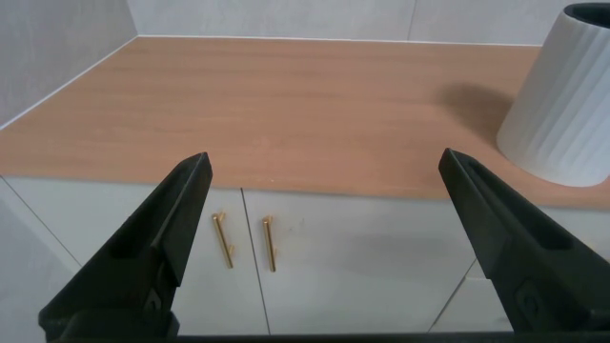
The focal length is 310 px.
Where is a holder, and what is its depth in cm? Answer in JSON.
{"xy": [562, 105], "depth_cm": 36.6}
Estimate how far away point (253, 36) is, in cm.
86.4
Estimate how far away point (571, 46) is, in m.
0.344
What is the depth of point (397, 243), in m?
0.511
